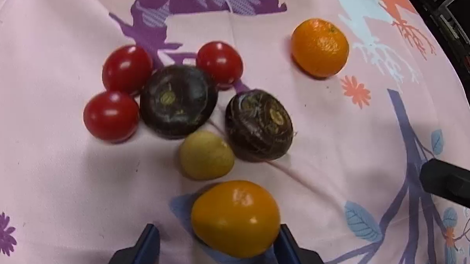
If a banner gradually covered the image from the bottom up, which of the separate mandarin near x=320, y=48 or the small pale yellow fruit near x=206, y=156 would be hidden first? the small pale yellow fruit
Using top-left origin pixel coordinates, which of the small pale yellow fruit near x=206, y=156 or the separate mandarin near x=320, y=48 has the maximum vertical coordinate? the small pale yellow fruit
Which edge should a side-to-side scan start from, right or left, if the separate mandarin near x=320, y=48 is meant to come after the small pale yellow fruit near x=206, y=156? left
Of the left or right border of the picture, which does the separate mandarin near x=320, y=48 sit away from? left
